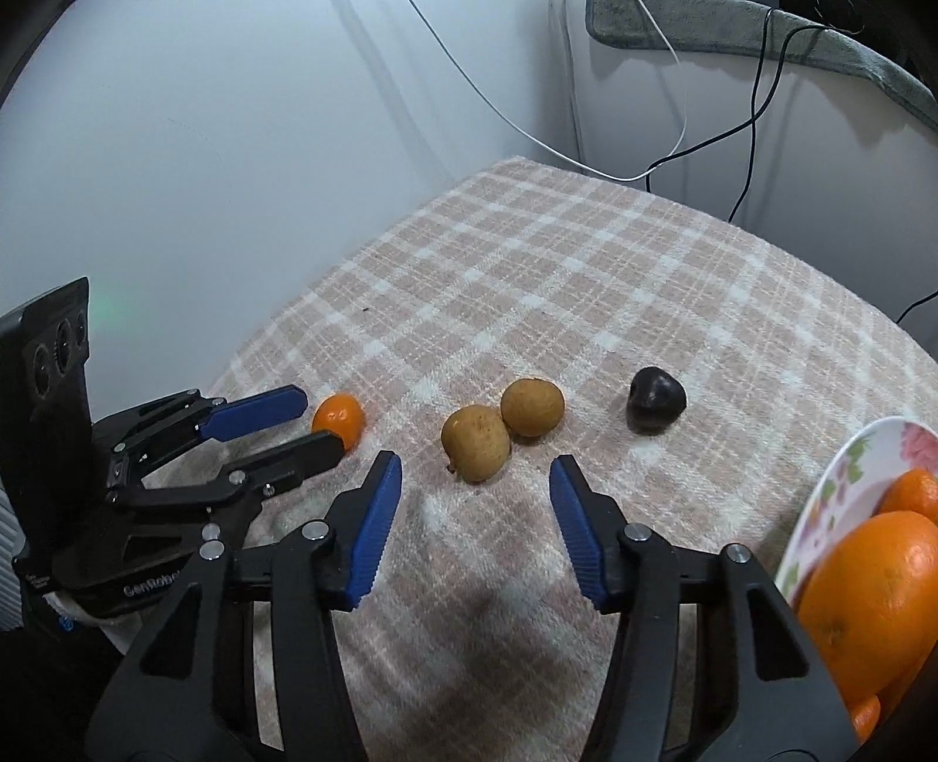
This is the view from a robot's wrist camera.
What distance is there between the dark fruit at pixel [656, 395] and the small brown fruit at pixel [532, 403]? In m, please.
0.050 m
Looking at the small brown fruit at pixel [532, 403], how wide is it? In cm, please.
2.6 cm
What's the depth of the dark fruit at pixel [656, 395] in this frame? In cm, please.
12.9 cm
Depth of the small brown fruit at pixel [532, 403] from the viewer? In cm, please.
13.9 cm
